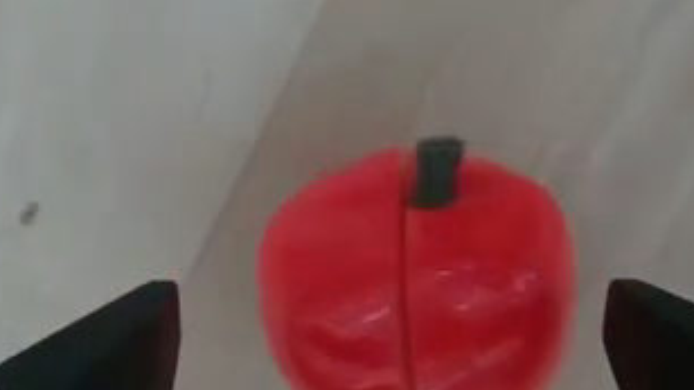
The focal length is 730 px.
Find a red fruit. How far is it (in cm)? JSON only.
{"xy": [413, 267], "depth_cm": 11.6}
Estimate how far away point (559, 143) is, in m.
0.160
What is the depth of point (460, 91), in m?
0.158
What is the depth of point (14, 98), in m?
0.155
